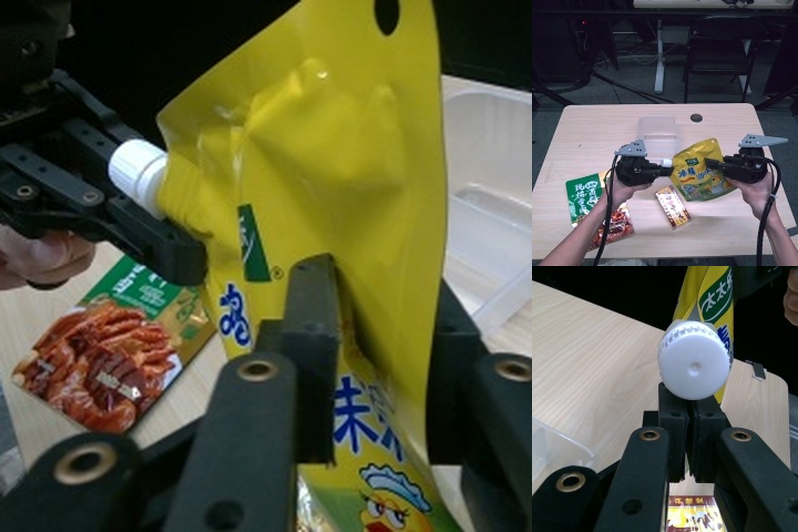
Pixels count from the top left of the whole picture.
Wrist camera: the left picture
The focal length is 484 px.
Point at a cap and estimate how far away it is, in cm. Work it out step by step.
Location: (140, 171)
Edge pixels: (135, 202), (140, 141)
Span in the image = √((140 − 135)² + (202 − 141)²) = 61 px
Physical span ≈ 2.5 cm
Depth = focal length × physical span / span in the image = 484 × 2.5 / 61 = 19.8 cm
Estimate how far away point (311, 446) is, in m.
0.077
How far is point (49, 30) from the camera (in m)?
0.194
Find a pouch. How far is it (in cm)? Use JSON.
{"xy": [337, 167], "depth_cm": 9.0}
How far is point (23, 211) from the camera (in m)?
0.181
